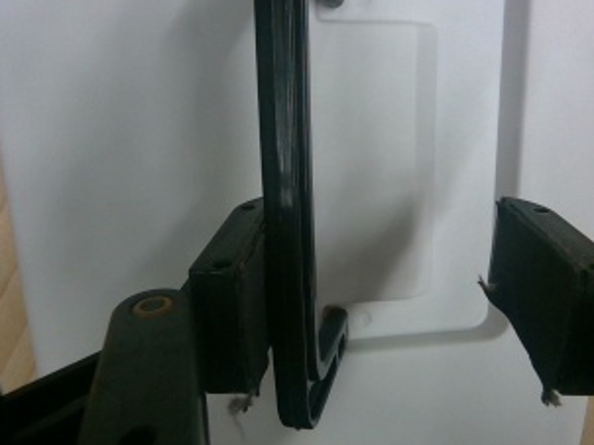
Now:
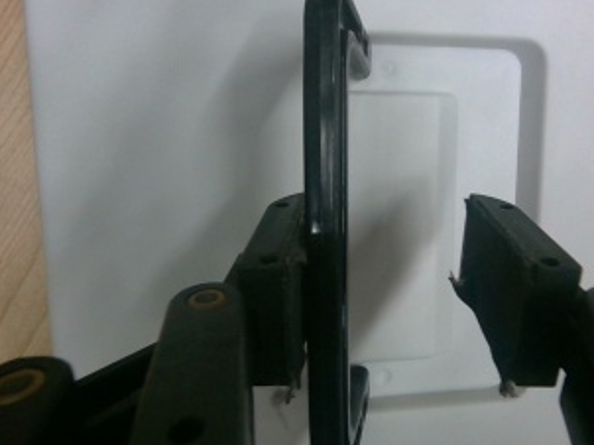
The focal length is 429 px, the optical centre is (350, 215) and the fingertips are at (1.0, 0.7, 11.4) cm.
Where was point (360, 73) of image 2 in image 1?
[333, 1]
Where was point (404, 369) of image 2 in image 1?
[385, 309]
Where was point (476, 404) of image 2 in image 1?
[463, 344]
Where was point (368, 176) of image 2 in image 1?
[341, 115]
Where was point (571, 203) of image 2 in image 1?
[554, 140]
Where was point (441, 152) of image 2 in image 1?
[419, 87]
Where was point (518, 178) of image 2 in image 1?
[500, 116]
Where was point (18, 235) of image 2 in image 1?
out of view
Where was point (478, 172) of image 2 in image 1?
[459, 111]
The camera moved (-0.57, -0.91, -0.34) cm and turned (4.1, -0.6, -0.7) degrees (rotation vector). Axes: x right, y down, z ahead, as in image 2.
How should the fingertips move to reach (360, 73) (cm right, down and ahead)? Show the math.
In image 1: (333, 1)
Lens distortion: small
Corrected for the turn = (333, 1) rotated by (-4.1, 0.6, 0.7) degrees = (340, 38)
Shift in y = 38 - 73 = -35 px
Pixels from centre = 38 - 215 = -177 px
Depth = (focal length * move down - pixels from centre * move ahead) / shift = (429 * (-0.91) - (-177) * (-0.34)) / (-35) = (-390.39 - 60.18) / (-35) = -450.57 / (-35) = 12.9 cm
Right of the camera = (x - centre x) * depth / focal length = (360 - 350) * 12.9 / 429 = 0.3 cm
Down from the camera = (y - centre y) * depth / focal length = (73 - 215) * 12.9 / 429 = -4.3 cm
Offset = (right, down, depth) - fingertips = (0.3, -4.3, 12.9) - (1.0, 0.7, 11.4) = (-0.7, -5.0, 1.5) cm
Between the fingers? no
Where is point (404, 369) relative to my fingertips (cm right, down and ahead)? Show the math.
In image 1: (385, 309)
Lens distortion: small
Corrected for the turn = (385, 309) rotated by (-4.1, 0.6, 0.7) degrees = (389, 342)
Shift in y = 342 - 369 = -27 px
Pixels from centre = 342 - 215 = 127 px
Depth = (focal length * move down - pixels from centre * move ahead) / shift = (429 * (-0.91) - 127 * (-0.34)) / (-27) = (-390.39 - (-43.18)) / (-27) = -347.21 / (-27) = 12.9 cm
Right of the camera = (x - centre x) * depth / focal length = (404 - 350) * 12.9 / 429 = 1.6 cm
Down from the camera = (y - centre y) * depth / focal length = (369 - 215) * 12.9 / 429 = 4.6 cm
Offset = (right, down, depth) - fingertips = (1.6, 4.6, 12.9) - (1.0, 0.7, 11.4) = (0.6, 3.9, 1.5) cm
Between the fingers? no
